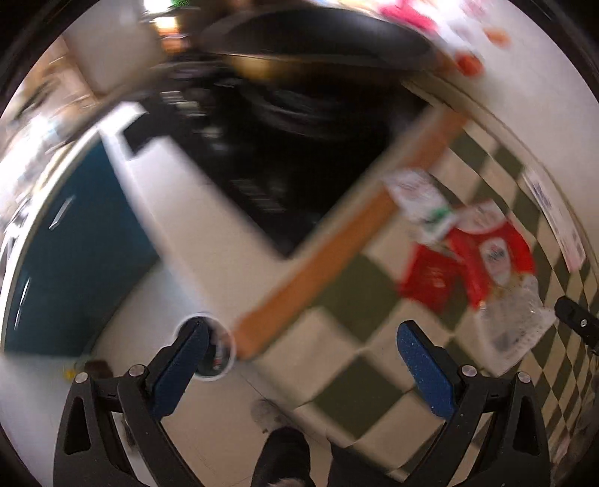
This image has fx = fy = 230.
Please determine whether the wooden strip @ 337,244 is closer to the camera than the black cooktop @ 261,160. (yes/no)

Yes.

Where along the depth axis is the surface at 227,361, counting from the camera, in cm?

73.7cm.

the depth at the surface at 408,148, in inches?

11.6in.

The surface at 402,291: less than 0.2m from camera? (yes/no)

No.

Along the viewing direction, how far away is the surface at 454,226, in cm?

25.5cm.

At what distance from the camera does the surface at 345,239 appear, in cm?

25.7cm.

